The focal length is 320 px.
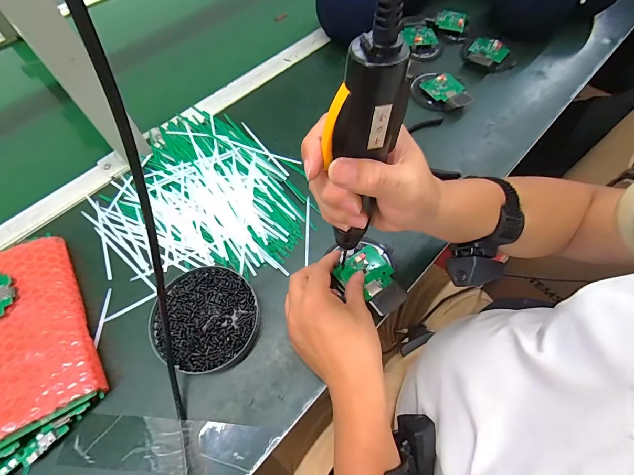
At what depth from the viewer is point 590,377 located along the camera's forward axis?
0.739 feet

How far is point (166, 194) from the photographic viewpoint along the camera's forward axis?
427 mm

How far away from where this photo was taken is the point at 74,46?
33.1 cm

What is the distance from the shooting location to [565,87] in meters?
0.537

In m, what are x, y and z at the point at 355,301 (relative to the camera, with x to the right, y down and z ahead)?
(0.040, 0.065, 0.326)

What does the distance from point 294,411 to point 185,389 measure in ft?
0.379

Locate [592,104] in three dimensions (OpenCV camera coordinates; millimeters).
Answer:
(708, -342, 819)

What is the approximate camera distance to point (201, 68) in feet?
2.347

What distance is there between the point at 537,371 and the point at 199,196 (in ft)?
1.340

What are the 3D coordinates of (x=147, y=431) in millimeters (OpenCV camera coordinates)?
(-166, 190, 311)

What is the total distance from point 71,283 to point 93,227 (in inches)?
3.21

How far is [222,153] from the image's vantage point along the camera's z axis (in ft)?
1.521

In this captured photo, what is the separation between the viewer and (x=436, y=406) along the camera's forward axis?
1.123 feet

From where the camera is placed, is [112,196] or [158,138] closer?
[112,196]

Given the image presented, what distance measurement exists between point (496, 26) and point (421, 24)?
14.4cm

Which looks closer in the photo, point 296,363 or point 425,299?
point 296,363

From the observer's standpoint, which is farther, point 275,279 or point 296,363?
point 275,279

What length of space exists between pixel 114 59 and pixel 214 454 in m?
0.732

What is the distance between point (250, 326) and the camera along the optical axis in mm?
342

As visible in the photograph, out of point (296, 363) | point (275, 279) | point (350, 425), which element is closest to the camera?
point (350, 425)

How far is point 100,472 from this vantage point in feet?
0.973

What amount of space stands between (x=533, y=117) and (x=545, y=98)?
4.9cm

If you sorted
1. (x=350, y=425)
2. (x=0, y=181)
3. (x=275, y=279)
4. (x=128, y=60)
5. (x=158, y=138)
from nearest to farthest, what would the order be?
1. (x=350, y=425)
2. (x=275, y=279)
3. (x=158, y=138)
4. (x=0, y=181)
5. (x=128, y=60)
